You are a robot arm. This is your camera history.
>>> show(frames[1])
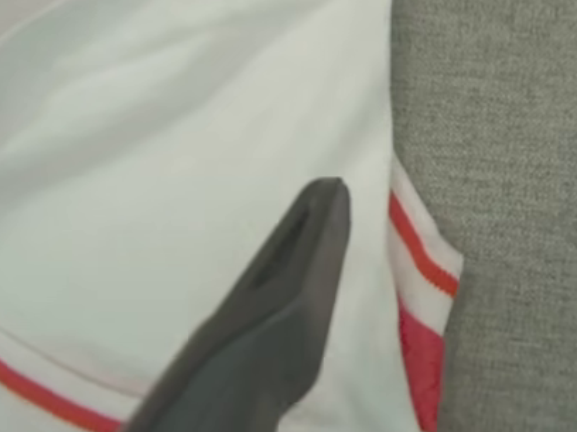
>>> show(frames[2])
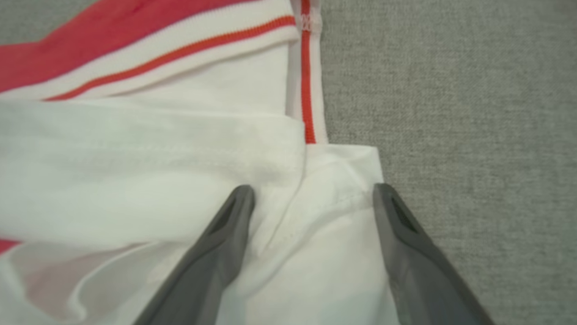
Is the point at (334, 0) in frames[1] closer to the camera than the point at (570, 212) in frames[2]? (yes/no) No.
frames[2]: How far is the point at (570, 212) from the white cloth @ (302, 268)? 0.087 m.
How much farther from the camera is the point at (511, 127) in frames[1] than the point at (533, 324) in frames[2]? 0.070 m.
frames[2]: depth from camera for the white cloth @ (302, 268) 0.090 m.
